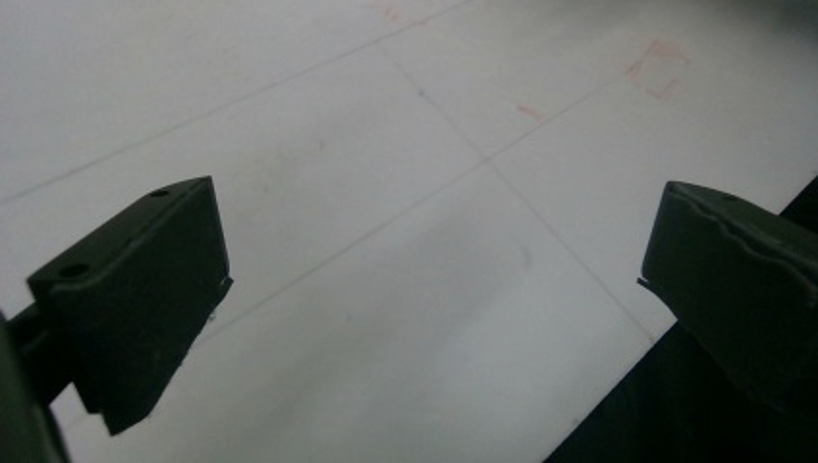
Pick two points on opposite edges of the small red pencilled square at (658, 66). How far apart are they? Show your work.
True size: about 2.6 cm
Edges: (642, 56), (679, 80)
Size in pixels = sqrt((679 - 642)^2 + (80 - 56)^2) = 44 px
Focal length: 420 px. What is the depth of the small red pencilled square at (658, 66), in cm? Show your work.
Depth = focal length * true size / size in pixels = 420 * 2.6 / 44 = 24.8 cm
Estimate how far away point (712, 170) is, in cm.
22.1
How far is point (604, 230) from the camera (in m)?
0.20
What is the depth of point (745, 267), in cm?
6.5
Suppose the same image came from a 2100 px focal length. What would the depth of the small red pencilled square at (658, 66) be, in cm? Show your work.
Depth = focal length * true size / size in pixels = 2100 * 2.6 / 44 = 124.1 cm
